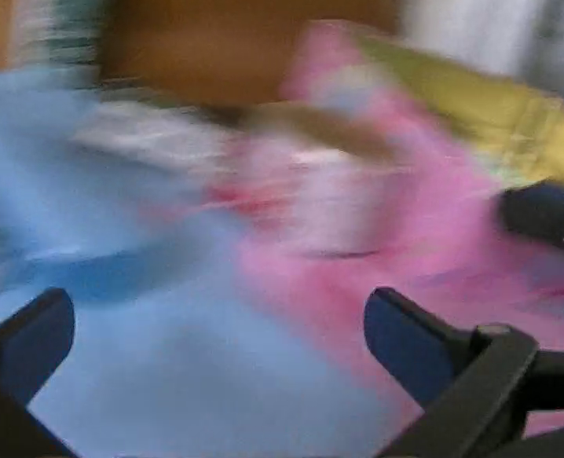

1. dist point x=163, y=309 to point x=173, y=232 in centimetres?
5.5 cm
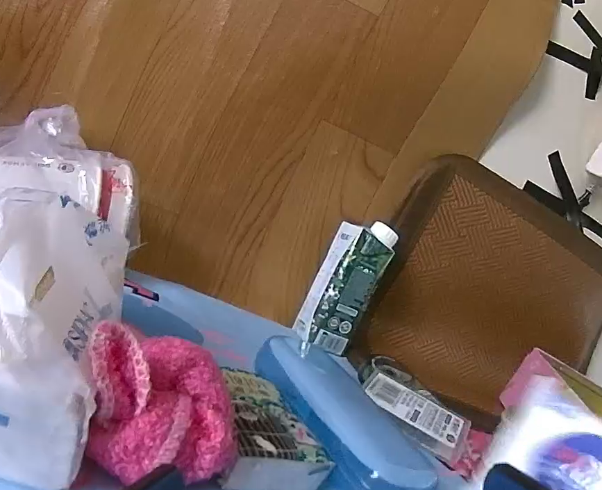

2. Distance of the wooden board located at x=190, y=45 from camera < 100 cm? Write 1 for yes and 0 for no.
1
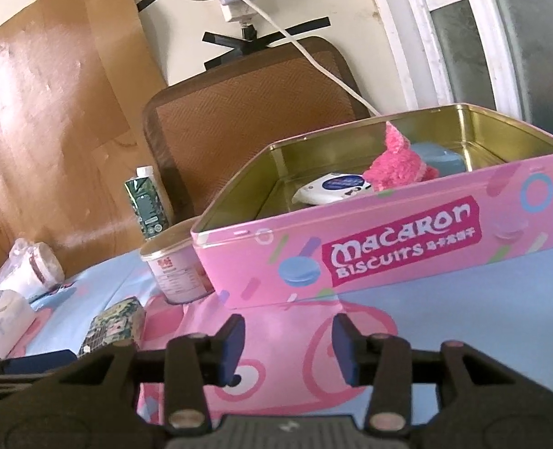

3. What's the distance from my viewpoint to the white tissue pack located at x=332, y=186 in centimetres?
39.5 cm
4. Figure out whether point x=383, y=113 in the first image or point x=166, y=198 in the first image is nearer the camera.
Point x=166, y=198 in the first image
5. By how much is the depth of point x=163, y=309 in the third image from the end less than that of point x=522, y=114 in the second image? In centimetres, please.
31.4 cm
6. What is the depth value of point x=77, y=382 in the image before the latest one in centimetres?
14.9 cm
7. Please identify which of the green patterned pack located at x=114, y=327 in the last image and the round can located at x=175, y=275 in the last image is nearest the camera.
The green patterned pack
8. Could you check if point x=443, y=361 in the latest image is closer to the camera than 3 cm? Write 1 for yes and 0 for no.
0
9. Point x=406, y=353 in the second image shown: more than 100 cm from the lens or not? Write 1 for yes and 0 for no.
0
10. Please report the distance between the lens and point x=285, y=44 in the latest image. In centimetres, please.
50.7 cm
